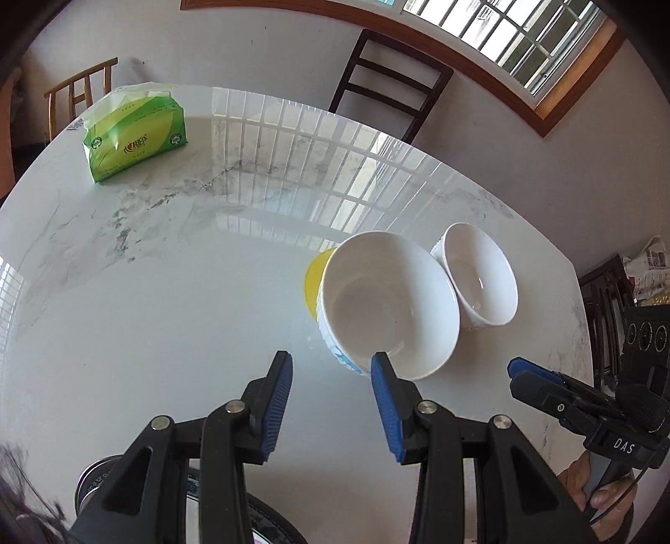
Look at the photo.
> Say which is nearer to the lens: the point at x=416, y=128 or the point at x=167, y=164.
The point at x=167, y=164
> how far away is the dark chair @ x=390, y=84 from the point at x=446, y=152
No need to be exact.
38 cm
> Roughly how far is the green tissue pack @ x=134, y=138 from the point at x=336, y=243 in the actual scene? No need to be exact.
26 cm
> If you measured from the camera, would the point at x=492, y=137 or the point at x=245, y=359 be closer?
The point at x=245, y=359
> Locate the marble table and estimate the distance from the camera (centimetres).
x=147, y=293, 18 cm
